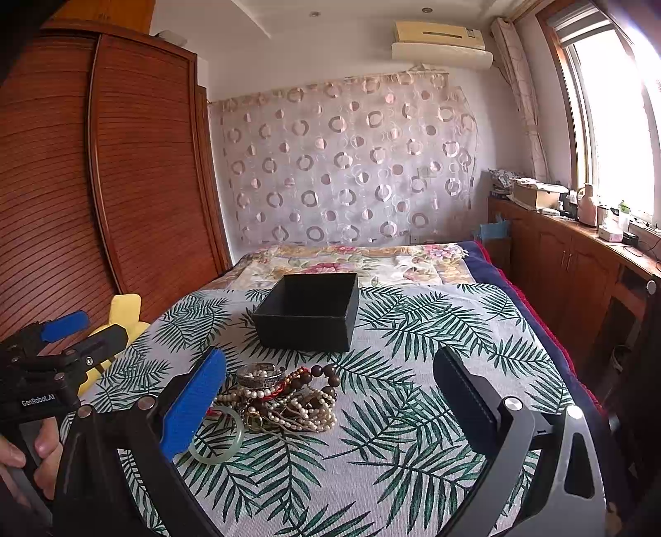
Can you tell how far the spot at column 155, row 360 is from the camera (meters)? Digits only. 0.326
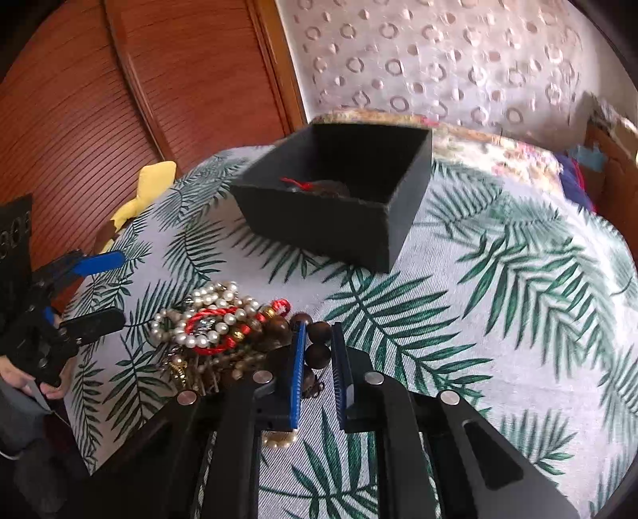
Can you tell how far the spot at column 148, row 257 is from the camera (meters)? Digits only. 0.241
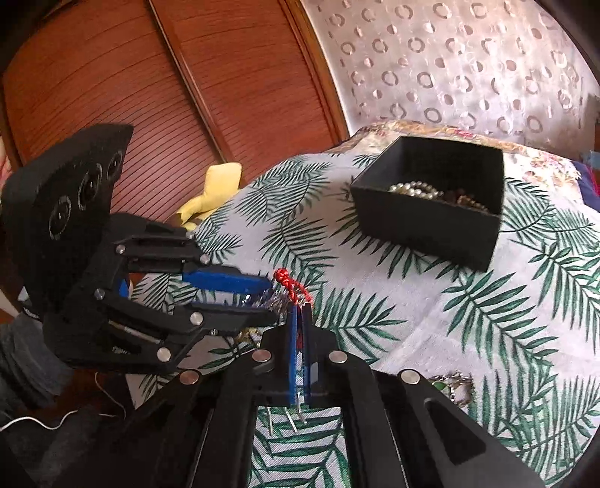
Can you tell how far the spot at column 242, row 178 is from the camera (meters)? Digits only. 0.931
